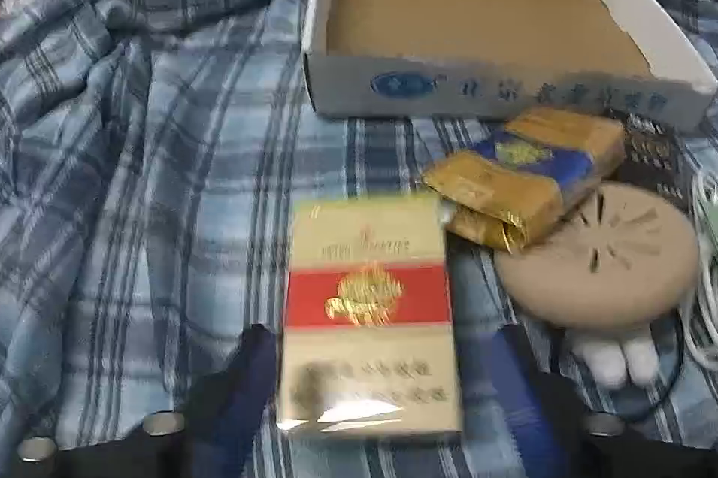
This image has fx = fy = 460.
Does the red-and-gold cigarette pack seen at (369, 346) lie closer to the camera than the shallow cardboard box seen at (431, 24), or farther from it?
closer
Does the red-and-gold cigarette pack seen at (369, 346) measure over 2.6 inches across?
no
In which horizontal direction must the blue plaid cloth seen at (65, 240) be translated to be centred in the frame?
right
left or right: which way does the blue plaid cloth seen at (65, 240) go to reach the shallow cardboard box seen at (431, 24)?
right
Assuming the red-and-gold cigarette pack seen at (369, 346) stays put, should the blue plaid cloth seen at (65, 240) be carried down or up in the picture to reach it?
down
